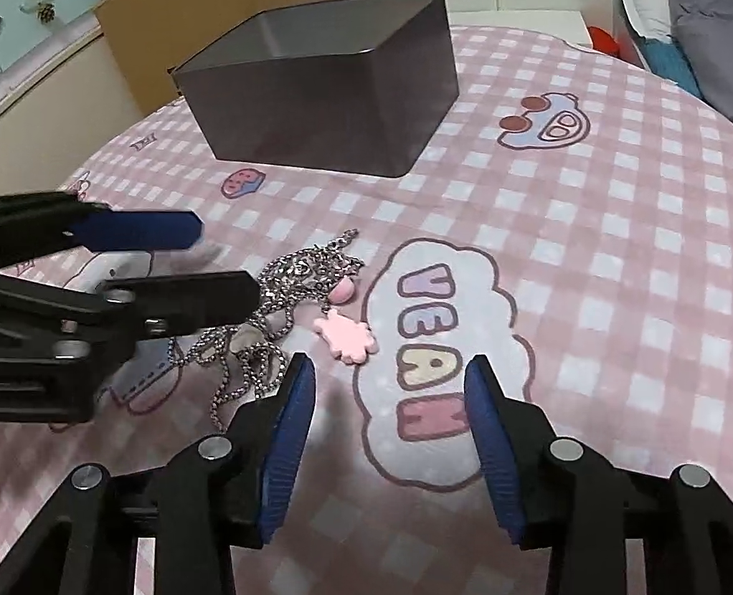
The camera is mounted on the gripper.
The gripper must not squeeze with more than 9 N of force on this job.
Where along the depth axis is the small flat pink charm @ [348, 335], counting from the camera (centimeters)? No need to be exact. 16
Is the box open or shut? Open
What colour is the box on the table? Dark grey
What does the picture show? Black and blue gripper fingers reach over a pink checked tablecloth with a tangled silver chain, small pink pieces and an open dark box.
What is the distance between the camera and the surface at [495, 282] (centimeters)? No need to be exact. 16
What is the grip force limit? The grip force limit is 9 N.
